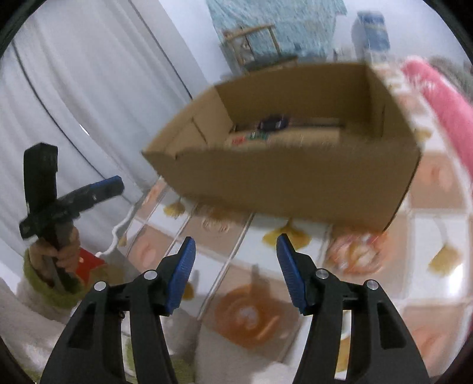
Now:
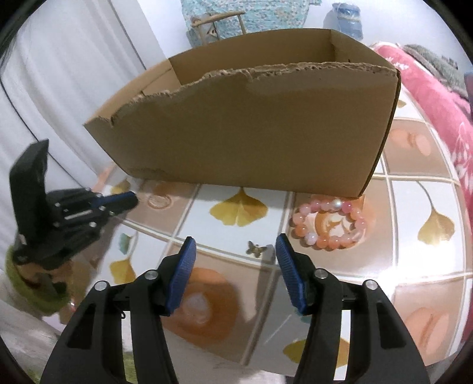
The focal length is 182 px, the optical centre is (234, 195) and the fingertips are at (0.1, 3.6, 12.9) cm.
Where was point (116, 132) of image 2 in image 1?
[177, 165]
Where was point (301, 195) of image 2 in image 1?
[338, 227]
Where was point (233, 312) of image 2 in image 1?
[276, 320]
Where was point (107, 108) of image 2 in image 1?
[161, 136]
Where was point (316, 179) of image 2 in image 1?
[351, 217]
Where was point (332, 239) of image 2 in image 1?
[359, 266]
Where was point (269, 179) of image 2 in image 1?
[314, 215]
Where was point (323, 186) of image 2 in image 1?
[356, 220]
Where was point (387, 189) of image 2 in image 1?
[409, 223]
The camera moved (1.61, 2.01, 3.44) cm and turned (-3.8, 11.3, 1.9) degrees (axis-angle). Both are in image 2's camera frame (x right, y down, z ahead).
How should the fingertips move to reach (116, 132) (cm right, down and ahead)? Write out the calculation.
In image 1: (177, 165)
Lens distortion: too large to triangulate
Depth ≈ 14.8 cm
Right of the camera ≈ -11.9 cm
Down from the camera ≈ -6.4 cm
From the fingertips = (right, down, depth) - fingertips = (-11.9, -6.4, 14.8) - (0.1, 3.6, 12.9) = (-12.0, -10.0, 1.9) cm
Would the fingertips close on that exact spot? no
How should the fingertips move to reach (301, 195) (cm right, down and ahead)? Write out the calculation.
In image 1: (338, 227)
Lens distortion: too large to triangulate
Depth ≈ 15.2 cm
Right of the camera ≈ 5.9 cm
Down from the camera ≈ 0.0 cm
From the fingertips = (right, down, depth) - fingertips = (5.9, 0.0, 15.2) - (0.1, 3.6, 12.9) = (5.8, -3.6, 2.3) cm
Would the fingertips close on that exact spot? no
